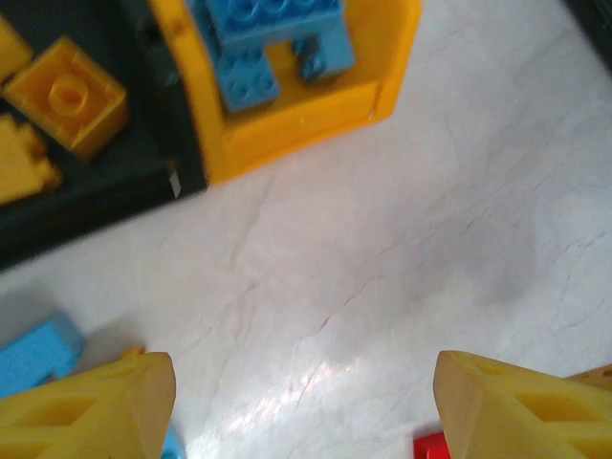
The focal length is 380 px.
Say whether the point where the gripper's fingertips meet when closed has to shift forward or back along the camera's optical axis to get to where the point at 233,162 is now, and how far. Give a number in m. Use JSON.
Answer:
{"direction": "forward", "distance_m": 0.089}

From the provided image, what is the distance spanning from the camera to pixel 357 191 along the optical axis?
25.5 cm

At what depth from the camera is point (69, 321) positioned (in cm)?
18.9

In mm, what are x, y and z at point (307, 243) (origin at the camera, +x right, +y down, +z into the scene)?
(4, 8, 241)

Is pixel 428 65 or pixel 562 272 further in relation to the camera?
pixel 562 272

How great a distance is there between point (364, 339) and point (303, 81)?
0.173m

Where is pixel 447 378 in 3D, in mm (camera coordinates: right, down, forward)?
(34, 34, 86)

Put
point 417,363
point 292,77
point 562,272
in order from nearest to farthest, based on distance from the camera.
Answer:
point 292,77 < point 417,363 < point 562,272

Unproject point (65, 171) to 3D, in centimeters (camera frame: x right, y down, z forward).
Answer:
(-11.9, -3.0, 18.8)

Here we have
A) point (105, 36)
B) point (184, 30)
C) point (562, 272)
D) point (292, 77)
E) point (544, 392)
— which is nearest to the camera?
point (544, 392)

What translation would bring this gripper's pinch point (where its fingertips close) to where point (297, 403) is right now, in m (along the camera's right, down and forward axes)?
(-0.002, 0.074, 0.144)

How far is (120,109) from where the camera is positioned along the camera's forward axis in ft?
0.558

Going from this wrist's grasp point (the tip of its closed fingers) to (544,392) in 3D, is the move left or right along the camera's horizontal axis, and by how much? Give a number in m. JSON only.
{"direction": "right", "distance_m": 0.045}

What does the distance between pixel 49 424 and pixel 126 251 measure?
0.472ft

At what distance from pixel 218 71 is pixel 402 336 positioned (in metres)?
0.208

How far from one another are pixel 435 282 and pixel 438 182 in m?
0.075

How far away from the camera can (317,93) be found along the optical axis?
23.7cm

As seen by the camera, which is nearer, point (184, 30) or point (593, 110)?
point (184, 30)

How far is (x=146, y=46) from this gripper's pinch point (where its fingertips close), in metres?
0.124

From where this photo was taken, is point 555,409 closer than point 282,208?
Yes

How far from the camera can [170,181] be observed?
17.3cm

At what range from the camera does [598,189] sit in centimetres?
34.5

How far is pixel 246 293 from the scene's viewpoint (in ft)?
0.742

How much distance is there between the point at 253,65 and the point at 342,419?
22.6cm

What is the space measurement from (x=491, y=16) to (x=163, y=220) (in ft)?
0.989

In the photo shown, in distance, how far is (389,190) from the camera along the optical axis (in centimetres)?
26.4

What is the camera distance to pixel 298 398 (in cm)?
23.7
